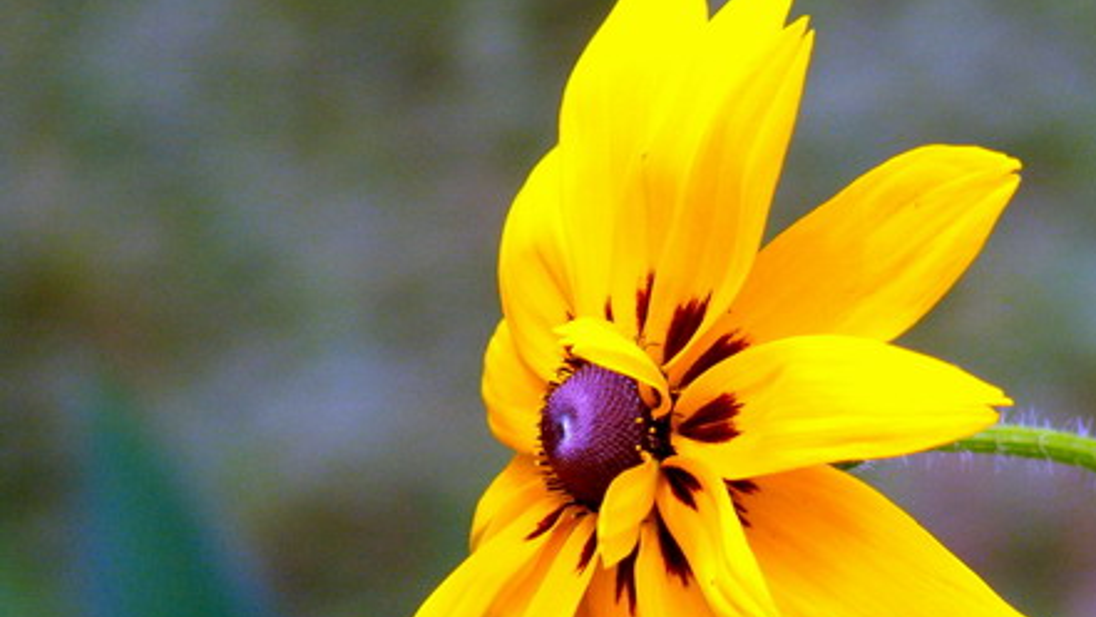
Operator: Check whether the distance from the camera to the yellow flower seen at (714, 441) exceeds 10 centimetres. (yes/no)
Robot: Yes.
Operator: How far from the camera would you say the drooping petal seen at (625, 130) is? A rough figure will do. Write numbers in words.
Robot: Twenty-seven centimetres.
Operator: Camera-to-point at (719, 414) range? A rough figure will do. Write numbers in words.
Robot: Twenty-seven centimetres.
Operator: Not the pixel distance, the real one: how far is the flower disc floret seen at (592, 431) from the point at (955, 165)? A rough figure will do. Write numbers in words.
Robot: Four centimetres.
